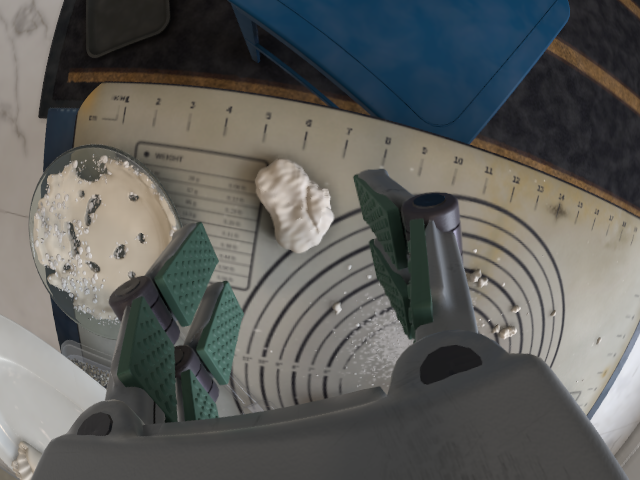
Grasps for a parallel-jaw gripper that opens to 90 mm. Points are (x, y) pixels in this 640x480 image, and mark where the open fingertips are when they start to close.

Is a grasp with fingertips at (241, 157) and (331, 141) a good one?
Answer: No

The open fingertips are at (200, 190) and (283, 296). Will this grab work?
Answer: No

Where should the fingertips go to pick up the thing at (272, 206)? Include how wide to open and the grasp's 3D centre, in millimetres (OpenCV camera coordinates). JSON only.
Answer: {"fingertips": [[254, 220], [343, 182]], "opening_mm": 61, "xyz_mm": [-14, -24, 204]}

